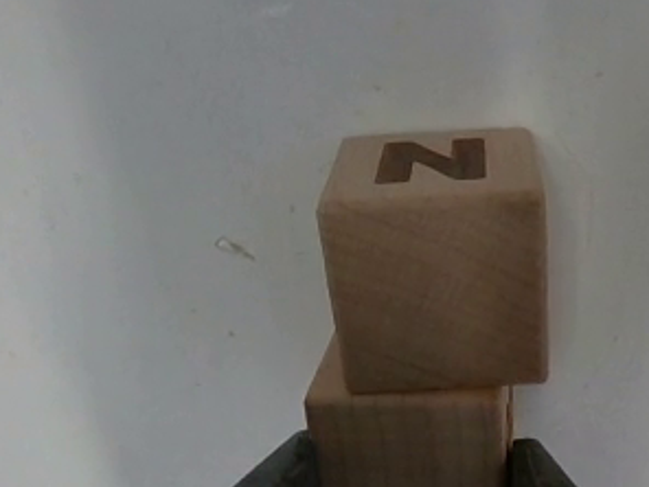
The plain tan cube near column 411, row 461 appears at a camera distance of thirteen centimetres.
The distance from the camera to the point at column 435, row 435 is thirteen centimetres.
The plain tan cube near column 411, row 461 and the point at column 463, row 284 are three centimetres apart.
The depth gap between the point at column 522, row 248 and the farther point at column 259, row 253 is four centimetres.
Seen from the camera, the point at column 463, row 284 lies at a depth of twelve centimetres.
